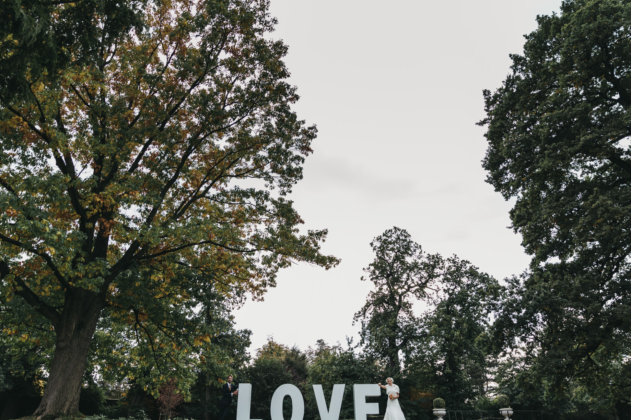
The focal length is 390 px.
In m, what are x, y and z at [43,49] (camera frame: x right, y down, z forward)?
(-4.68, -2.77, 6.67)

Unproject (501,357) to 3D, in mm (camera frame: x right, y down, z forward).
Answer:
(7643, 6079, 16176)

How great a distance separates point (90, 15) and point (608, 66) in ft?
56.4

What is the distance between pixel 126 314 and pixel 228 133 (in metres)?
6.81

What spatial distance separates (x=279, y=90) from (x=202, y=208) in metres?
5.01

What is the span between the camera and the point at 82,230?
39.6 feet

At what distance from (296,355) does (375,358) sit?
36.2 ft

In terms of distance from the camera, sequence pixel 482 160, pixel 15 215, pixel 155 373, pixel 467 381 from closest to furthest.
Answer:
pixel 15 215
pixel 155 373
pixel 482 160
pixel 467 381

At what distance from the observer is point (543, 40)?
55.5 ft

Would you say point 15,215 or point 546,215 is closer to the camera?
point 15,215

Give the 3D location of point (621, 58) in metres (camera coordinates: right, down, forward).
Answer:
(11.48, -5.68, 14.62)

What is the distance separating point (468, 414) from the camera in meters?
25.6

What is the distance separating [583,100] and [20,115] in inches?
721

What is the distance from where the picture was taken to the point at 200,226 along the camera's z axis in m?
11.0

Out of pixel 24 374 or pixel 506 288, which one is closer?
pixel 506 288

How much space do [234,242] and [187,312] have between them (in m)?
3.92

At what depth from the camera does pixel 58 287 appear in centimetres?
1178

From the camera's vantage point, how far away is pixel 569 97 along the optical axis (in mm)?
15064

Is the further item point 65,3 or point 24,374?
point 24,374

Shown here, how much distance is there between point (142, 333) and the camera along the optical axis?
1418cm

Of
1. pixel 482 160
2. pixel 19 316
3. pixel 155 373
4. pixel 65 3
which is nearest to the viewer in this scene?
pixel 65 3

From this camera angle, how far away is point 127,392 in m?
29.9

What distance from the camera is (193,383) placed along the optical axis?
47.9 feet
